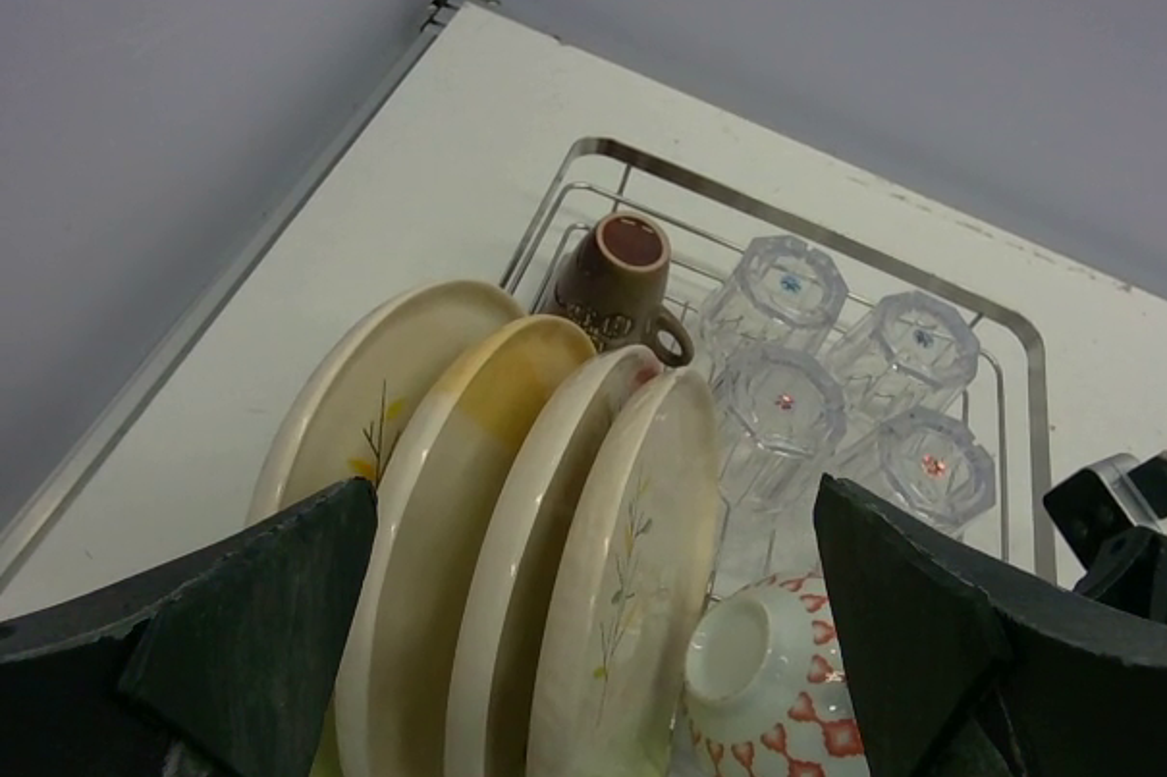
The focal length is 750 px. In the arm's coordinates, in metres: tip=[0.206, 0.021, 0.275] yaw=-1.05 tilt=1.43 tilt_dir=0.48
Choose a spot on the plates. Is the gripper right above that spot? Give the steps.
Plates: at (579, 577)
Spot straight below the gripper: (532, 638)
Offset right in the picture ≈ 0.010 m
Offset up in the picture ≈ 0.014 m
Picture right, in the arm's axes = (cos(yaw), sin(yaw)) = (cos(-1.05), sin(-1.05)) = (0.498, -0.867)
Picture up, in the arm's axes = (-sin(yaw), cos(yaw)) = (0.867, 0.498)
Move = offset right * picture right + offset up * picture up = 0.010 * (0.498, -0.867) + 0.014 * (0.867, 0.498) = (0.017, -0.002) m
Target = tip + move = (0.206, 0.021) + (0.017, -0.002) = (0.223, 0.019) m
Length of the move = sqrt(0.017^2 + (-0.002)^2) = 0.017 m
Lined up (within 0.02 m)? 0.017 < 0.02, so yes
